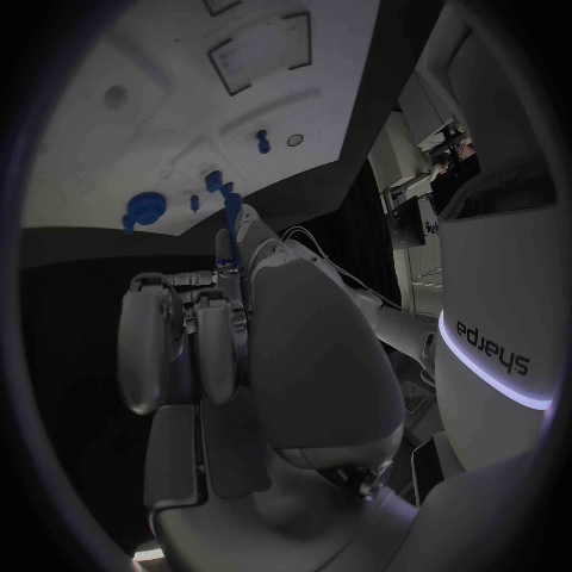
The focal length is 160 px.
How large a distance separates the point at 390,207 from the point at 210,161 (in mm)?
1672

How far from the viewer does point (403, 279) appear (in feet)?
9.258

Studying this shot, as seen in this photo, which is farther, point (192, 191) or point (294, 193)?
point (294, 193)

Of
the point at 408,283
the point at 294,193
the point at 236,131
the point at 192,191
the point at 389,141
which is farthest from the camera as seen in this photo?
the point at 408,283

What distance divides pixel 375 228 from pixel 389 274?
36.2 cm

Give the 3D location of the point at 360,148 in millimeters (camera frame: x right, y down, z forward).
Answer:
(150, -206, 238)

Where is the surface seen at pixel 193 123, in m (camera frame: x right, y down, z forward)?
(-0.082, -0.122, 0.108)

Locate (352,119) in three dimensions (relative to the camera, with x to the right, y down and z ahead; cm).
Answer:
(9.9, -18.5, 16.5)

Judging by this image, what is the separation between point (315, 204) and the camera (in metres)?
0.498

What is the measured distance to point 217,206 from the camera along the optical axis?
295 millimetres

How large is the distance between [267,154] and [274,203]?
0.195 metres

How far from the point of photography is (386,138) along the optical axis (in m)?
0.985

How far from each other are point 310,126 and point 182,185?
183mm

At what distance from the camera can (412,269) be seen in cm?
283.8

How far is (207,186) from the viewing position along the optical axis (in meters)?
0.189

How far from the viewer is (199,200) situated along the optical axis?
0.243m

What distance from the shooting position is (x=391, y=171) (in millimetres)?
1089

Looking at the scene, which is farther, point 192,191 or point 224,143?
point 192,191

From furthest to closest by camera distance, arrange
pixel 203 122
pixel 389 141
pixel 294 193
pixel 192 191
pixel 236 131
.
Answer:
1. pixel 389 141
2. pixel 294 193
3. pixel 192 191
4. pixel 236 131
5. pixel 203 122

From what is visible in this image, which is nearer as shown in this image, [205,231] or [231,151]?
[231,151]

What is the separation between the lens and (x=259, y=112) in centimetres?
12.5

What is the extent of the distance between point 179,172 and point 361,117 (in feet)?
0.830

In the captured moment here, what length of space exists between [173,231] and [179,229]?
1.6 centimetres
